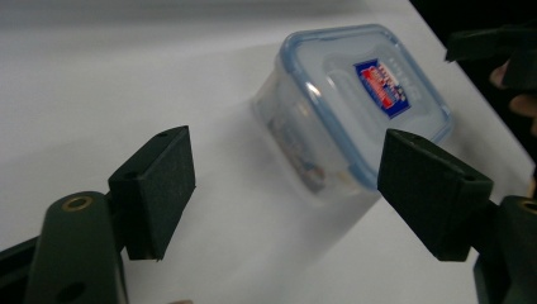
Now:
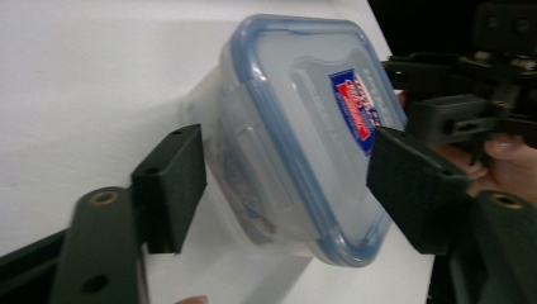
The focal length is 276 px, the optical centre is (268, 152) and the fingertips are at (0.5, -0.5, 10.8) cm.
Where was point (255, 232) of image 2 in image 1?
[311, 182]
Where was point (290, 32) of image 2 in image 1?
[320, 39]
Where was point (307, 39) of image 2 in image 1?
[335, 42]
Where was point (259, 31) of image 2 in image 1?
[296, 42]
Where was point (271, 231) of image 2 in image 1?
[321, 177]
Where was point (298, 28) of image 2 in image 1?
[327, 36]
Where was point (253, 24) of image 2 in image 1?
[293, 38]
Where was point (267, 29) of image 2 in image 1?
[303, 40]
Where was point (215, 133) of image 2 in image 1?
[276, 113]
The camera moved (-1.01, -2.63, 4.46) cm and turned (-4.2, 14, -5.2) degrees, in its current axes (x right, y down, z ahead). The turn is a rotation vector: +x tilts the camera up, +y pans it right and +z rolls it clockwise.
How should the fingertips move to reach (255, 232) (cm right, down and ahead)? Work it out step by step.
In image 1: (311, 182)
Lens distortion: small
With the camera's turn undone = (311, 182) rotated by (4.2, -14, 5.2) degrees = (241, 162)
Parallax in y = 162 - 232 = -70 px
Pixels from centre = 162 - 152 = 10 px
Depth = (focal length × move down - pixels from centre × move ahead) / parallax = (276 × (-2.63) - 10 × 4.46) / (-70) = (-725.88 - 44.6) / (-70) = -770.48 / (-70) = 11.0 cm
Right of the camera = (x - centre x) × depth / focal length = (255 - 268) × 11.0 / 276 = -0.5 cm
Down from the camera = (y - centre y) × depth / focal length = (232 - 152) × 11.0 / 276 = 3.2 cm
From the fingertips = (right, down, depth) - fingertips = (-0.5, 3.2, 11.0) - (0.5, -0.5, 10.8) = (-1.0, 3.7, 0.2) cm
Would the fingertips close on that exact spot? no
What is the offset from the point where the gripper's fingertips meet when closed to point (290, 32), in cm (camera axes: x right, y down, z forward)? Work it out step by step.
In image 1: (320, 39)
Lens distortion: small
With the camera's turn undone = (320, 39) rotated by (4.2, -14, 5.2) degrees = (264, 19)
Parallax in x = 264 - 290 = -26 px
Pixels from centre = 264 - 268 = -4 px
Depth = (focal length × move right - pixels from centre × move ahead) / parallax = (276 × (-1.01) - (-4) × 4.46) / (-26) = (-278.76 - (-17.84)) / (-26) = -260.92 / (-26) = 10.0 cm
Right of the camera = (x - centre x) × depth / focal length = (290 - 268) × 10.0 / 276 = 0.8 cm
Down from the camera = (y - centre y) × depth / focal length = (32 - 152) × 10.0 / 276 = -4.3 cm
From the fingertips = (right, down, depth) - fingertips = (0.8, -4.3, 10.0) - (0.5, -0.5, 10.8) = (0.3, -3.8, -0.8) cm
Would the fingertips close on that exact spot? no
